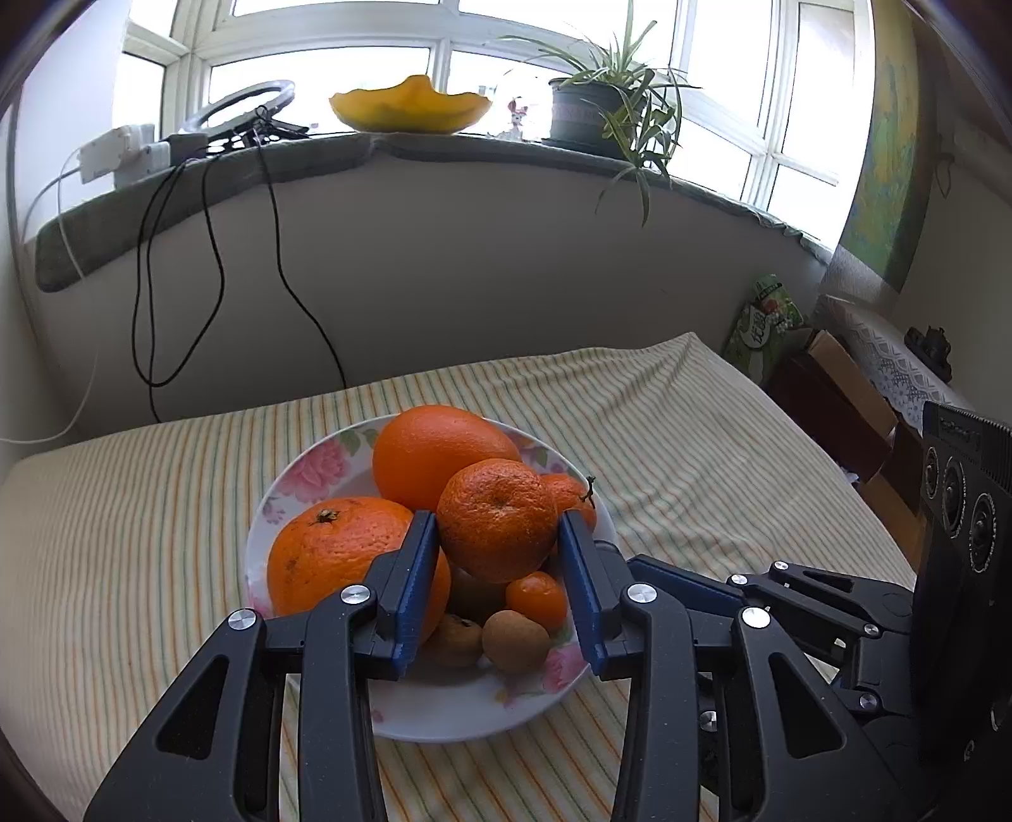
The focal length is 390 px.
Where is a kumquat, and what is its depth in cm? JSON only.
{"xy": [536, 598], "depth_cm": 14.7}
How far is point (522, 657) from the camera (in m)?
0.128
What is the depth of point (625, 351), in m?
0.374
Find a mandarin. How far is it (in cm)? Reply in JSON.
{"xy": [498, 528], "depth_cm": 10.4}
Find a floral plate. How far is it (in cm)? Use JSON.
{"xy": [443, 715], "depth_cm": 11.3}
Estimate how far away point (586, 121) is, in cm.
38.8
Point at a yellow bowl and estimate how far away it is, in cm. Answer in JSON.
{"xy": [412, 108], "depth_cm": 27.9}
